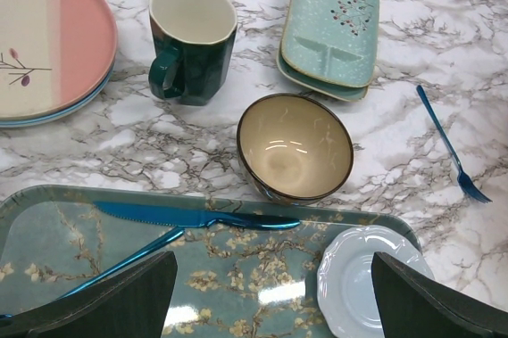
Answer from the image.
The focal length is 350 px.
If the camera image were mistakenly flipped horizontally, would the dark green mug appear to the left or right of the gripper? right
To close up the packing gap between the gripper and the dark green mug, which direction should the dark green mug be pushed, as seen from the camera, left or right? right
